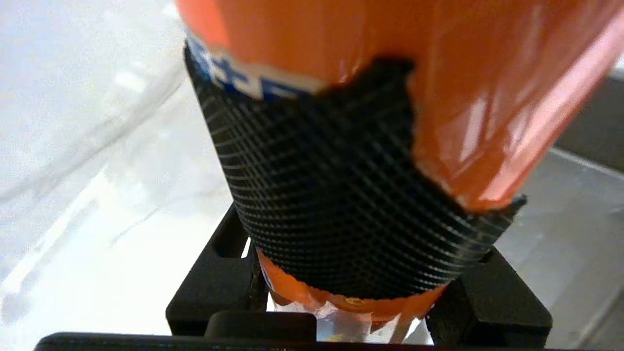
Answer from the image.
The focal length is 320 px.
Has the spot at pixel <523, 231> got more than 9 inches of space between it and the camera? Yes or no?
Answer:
Yes.
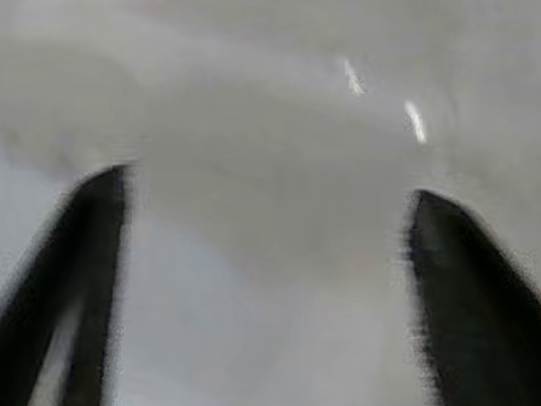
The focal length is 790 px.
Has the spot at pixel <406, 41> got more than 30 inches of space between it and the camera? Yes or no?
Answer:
No.
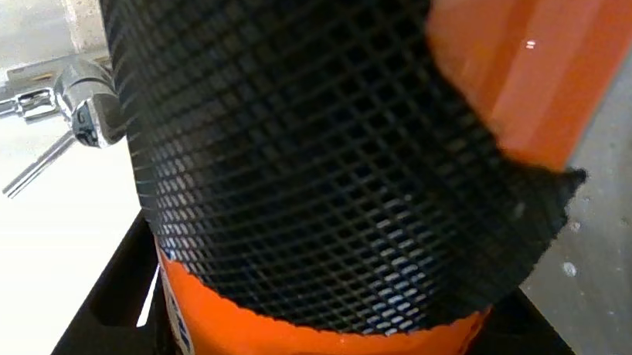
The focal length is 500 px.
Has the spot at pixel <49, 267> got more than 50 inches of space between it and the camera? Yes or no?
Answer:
No.
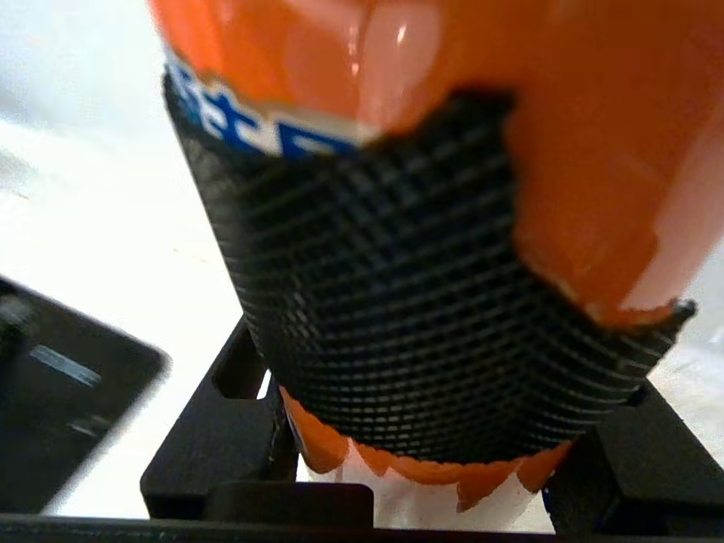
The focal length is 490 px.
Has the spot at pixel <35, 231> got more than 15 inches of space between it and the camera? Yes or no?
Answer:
No.
